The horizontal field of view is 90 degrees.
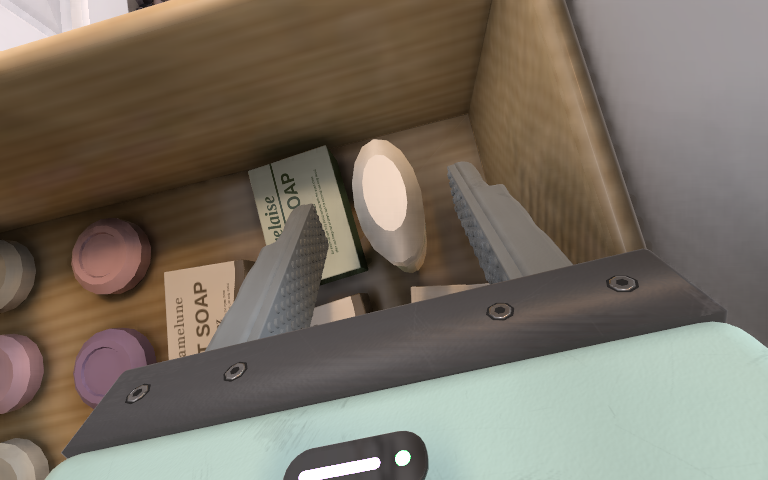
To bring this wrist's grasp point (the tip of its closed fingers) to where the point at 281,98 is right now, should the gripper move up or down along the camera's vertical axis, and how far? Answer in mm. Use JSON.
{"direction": "up", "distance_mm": 64}

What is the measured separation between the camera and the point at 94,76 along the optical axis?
0.171m

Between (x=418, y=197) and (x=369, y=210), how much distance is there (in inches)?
0.92

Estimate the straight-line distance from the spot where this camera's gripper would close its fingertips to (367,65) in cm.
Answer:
8.0

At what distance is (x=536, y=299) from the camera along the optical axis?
0.068 metres

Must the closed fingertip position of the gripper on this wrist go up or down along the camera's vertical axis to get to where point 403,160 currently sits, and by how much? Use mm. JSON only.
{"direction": "up", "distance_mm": 20}

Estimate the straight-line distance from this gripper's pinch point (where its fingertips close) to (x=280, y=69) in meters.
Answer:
0.088

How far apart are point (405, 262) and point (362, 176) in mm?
44

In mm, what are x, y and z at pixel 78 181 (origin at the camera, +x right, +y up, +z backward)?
(-208, 40, -263)

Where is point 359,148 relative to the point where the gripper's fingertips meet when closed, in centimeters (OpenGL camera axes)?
(-1.9, 5.4, -10.9)

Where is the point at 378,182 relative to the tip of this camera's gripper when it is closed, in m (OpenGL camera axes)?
(-0.003, 0.009, 0.021)

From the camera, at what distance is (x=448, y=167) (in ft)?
0.568

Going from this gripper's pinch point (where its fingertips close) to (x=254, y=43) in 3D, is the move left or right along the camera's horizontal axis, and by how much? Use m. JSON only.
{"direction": "left", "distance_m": 0.058}

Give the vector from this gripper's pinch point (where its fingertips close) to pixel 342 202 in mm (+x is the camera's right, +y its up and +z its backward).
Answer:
(-28, 9, -72)

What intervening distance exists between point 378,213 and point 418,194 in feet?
0.071

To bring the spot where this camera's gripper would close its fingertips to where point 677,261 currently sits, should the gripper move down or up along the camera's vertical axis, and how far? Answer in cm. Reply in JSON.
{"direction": "down", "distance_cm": 2.2}

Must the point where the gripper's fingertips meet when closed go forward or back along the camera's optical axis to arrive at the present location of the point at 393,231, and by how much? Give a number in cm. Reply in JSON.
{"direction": "back", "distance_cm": 2.5}

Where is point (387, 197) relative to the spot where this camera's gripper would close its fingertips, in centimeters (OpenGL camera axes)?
(0.1, 0.2, 2.3)

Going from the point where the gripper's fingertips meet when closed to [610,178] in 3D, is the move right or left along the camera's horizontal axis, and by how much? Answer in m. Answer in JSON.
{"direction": "right", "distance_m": 0.071}

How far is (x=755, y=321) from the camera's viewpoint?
86mm
